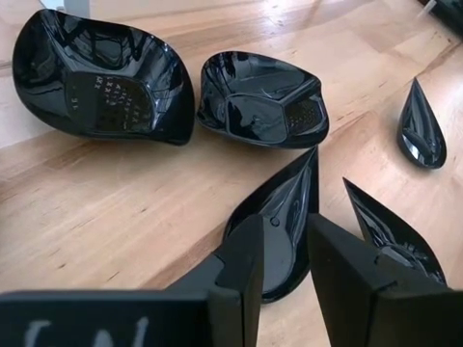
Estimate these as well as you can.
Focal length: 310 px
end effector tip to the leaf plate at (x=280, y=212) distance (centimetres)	6.5
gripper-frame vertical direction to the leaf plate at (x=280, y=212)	down
